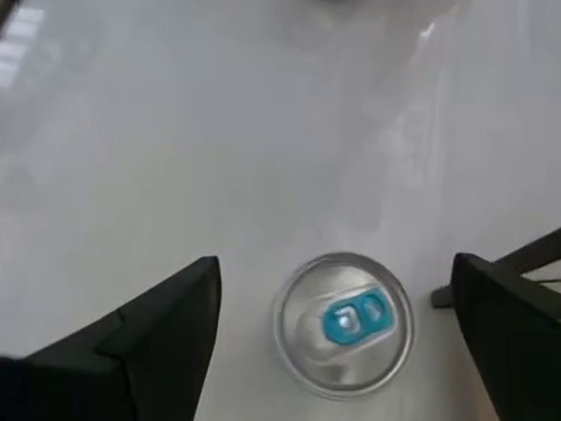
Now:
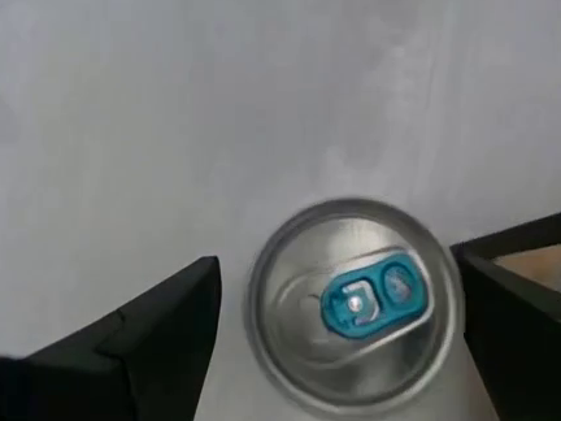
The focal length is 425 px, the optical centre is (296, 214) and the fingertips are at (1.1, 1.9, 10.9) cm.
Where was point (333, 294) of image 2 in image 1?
[330, 314]
